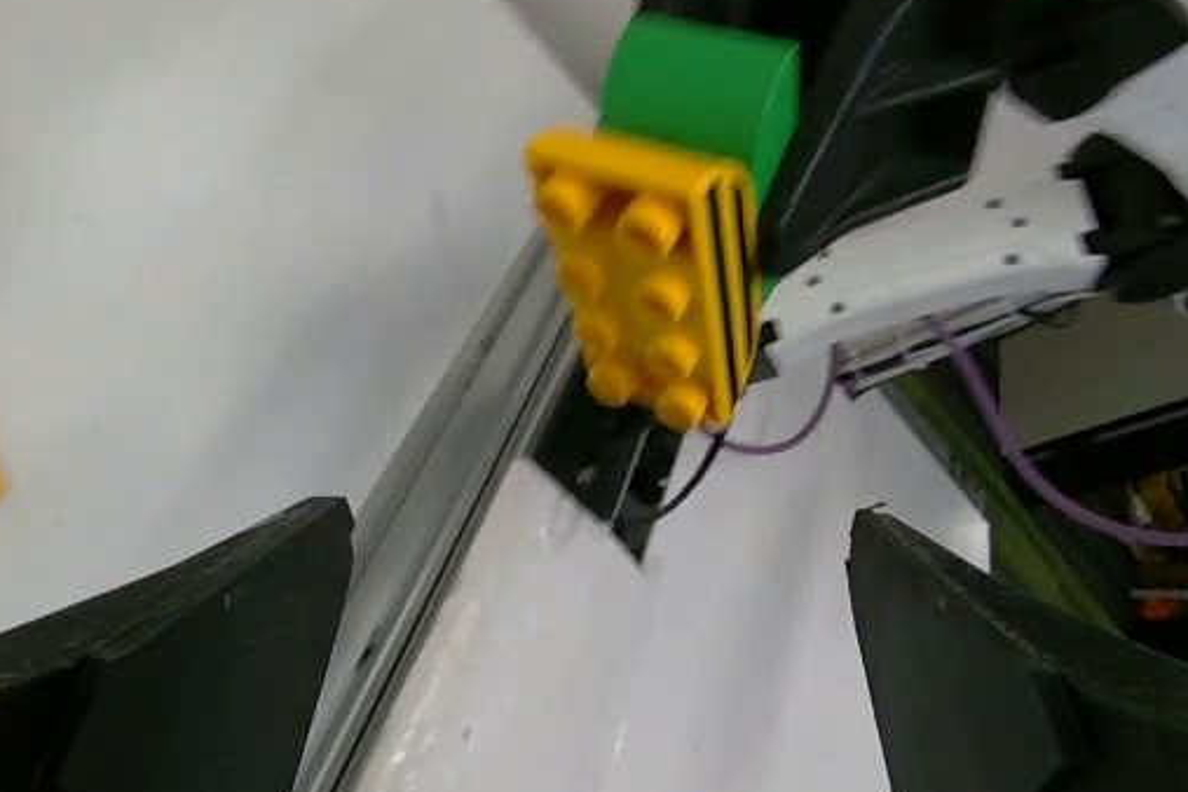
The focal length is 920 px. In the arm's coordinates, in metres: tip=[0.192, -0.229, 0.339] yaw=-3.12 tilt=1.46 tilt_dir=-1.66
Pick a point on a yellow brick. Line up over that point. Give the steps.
Yellow brick: pixel (643, 275)
Going straight down, the gripper lands at: (31, 774)
Offset right in the image ≈ -0.006 m (measured parallel to the ground, though from here the point appears right of the landing spot)
Offset up in the image ≈ 0.038 m
Image right, in the arm's axes = (cos(yaw), sin(yaw)) = (cos(-3.12), sin(-3.12)) = (-1.000, -0.022)
Image up, in the arm's axes = (-sin(yaw), cos(yaw)) = (0.022, -1.000)
Move = offset right × image right + offset up × image up = -0.006 × (-1.000, -0.022) + 0.038 × (0.022, -1.000) = (0.007, -0.038) m
Target = tip + move = (0.192, -0.229) + (0.007, -0.038) = (0.199, -0.267) m
Distance to move = √(0.007² + (-0.038)²) = 0.039 m
Lined up already (within 0.02 m)? 0.039 ≥ 0.02, so no
